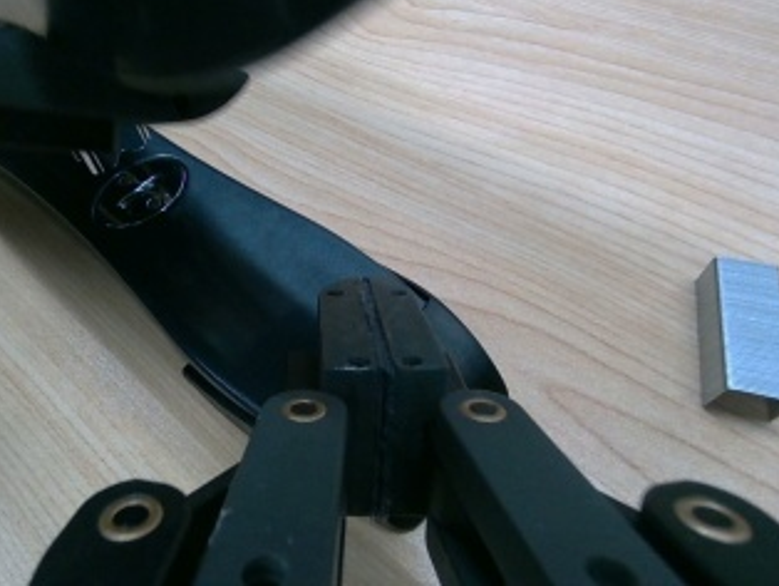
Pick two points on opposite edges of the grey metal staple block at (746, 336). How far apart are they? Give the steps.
Real size ~ 3.5 cm
Edges: (741, 262), (752, 416)
Size in the image = sqrt((752 - 741)**2 + (416 - 262)**2) = 154 px
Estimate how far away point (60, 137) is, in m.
0.093
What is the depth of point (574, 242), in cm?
14.4
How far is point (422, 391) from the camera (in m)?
0.064
